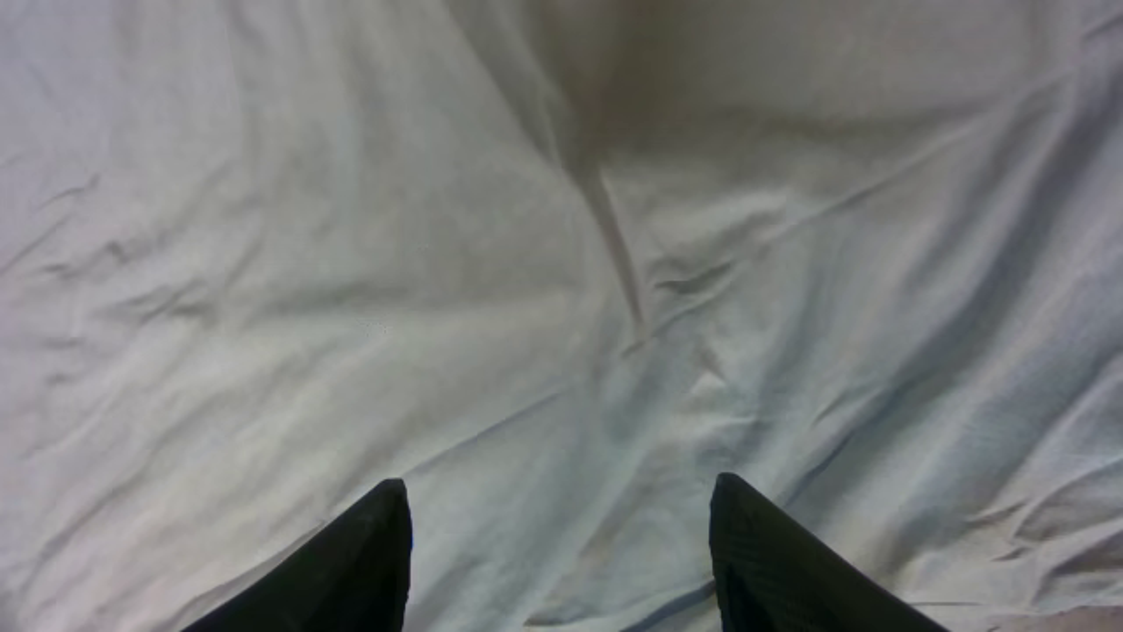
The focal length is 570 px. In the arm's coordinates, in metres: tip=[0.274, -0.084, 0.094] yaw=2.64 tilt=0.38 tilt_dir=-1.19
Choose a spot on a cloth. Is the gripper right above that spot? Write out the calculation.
Cloth: pixel (548, 255)
Spot straight below the gripper: (651, 360)
Offset right in the picture ≈ -0.037 m
Offset up in the picture ≈ 0.034 m
Picture right, in the arm's axes = (cos(yaw), sin(yaw)) = (cos(2.64), sin(2.64)) = (-0.877, 0.481)
Picture up, in the arm's axes = (-sin(yaw), cos(yaw)) = (-0.481, -0.877)
Move = offset right × picture right + offset up × picture up = -0.037 × (-0.877, 0.481) + 0.034 × (-0.481, -0.877) = (0.016, -0.048) m
Goal = tip + move = (0.274, -0.084) + (0.016, -0.048) = (0.290, -0.132) m
Length of the move = √(0.016² + (-0.048)²) = 0.051 m
Lined up (within 0.02 m)? 0.051 ≥ 0.02, so no
